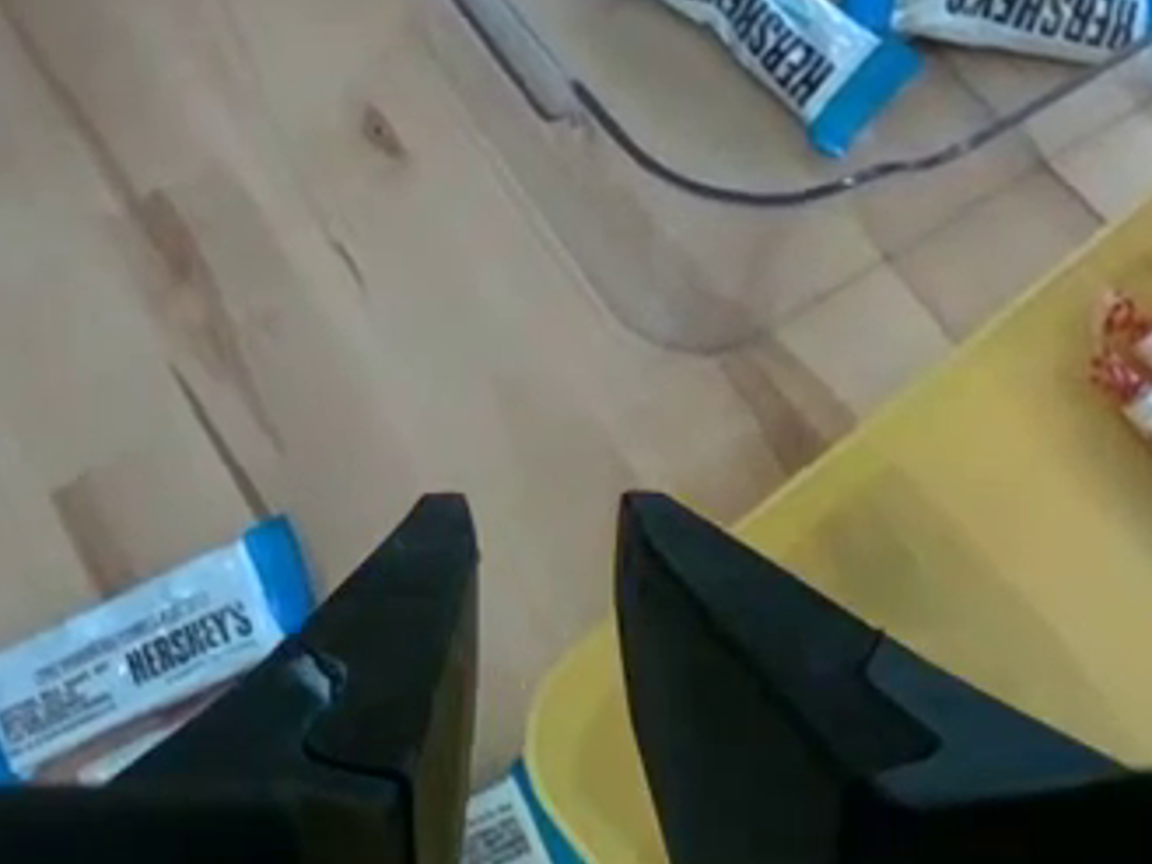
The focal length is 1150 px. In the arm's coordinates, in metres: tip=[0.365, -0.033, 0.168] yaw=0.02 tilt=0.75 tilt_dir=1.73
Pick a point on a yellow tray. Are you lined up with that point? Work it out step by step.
Yellow tray: pixel (996, 526)
Spot straight below the gripper: (600, 712)
Offset right in the picture ≈ 0.098 m
Offset up in the picture ≈ 0.042 m
Picture right, in the arm's axes = (cos(yaw), sin(yaw)) = (cos(0.02), sin(0.02)) = (1.000, 0.020)
Picture up, in the arm's axes = (-sin(yaw), cos(yaw)) = (-0.020, 1.000)
Move = offset right × picture right + offset up × picture up = 0.098 × (1.000, 0.020) + 0.042 × (-0.020, 1.000) = (0.097, 0.044) m
Target = tip + move = (0.365, -0.033) + (0.097, 0.044) = (0.462, 0.011) m
Length of the move = √(0.097² + 0.044²) = 0.107 m
Lined up (within 0.02 m)? 0.107 ≥ 0.02, so no
